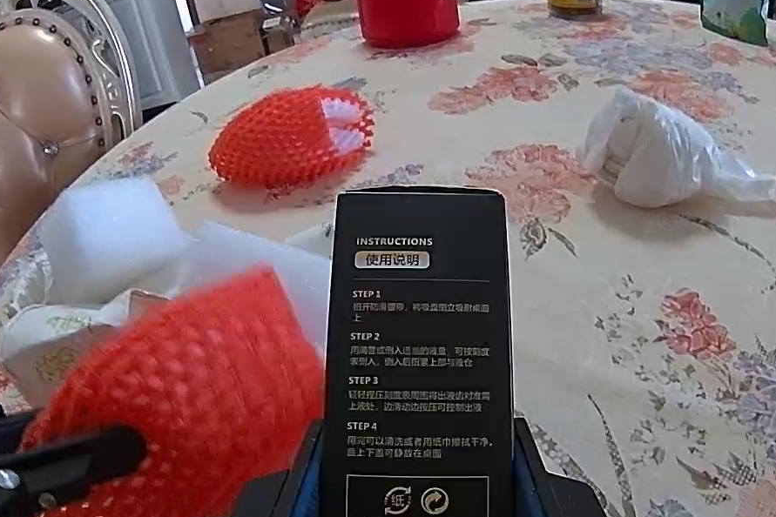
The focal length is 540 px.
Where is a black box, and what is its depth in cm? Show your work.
Pixel: (420, 387)
Opposite edges: (327, 381), (511, 381)
Size in the image = 511 − 327 = 184 px
Actual size ≈ 3.7 cm
Distance = focal length × actual size / size in the image = 540 × 3.7 / 184 = 10.9 cm
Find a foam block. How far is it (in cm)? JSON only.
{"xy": [110, 234], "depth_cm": 24.1}
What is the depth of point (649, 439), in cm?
19.6
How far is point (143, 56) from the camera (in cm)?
270.6
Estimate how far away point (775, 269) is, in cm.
26.0
